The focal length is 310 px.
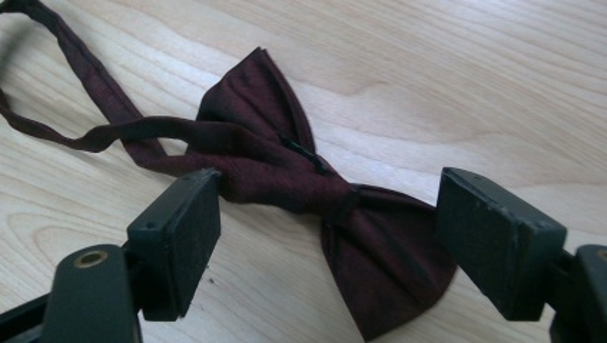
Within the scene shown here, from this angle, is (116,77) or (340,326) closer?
(340,326)

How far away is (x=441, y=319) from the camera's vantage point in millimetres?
124

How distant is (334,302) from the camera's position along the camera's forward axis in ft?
0.42

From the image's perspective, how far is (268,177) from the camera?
105 millimetres

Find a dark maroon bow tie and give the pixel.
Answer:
[301, 172]

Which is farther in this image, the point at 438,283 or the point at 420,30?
the point at 420,30

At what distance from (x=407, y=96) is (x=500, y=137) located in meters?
0.04

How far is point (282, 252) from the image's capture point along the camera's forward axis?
5.15 inches

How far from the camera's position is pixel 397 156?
0.14 m

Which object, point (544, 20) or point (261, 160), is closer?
point (261, 160)

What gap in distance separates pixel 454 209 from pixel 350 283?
4.2 centimetres

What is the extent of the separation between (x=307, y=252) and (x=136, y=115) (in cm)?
10.0

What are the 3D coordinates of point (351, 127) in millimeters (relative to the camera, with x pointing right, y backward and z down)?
(21, -138, -19)

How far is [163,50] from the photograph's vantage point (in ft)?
0.49

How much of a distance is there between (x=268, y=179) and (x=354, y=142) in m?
0.05

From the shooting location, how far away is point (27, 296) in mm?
134

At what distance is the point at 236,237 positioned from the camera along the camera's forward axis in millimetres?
133

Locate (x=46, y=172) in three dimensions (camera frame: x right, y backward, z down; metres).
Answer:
(-0.118, -0.142, 0.001)
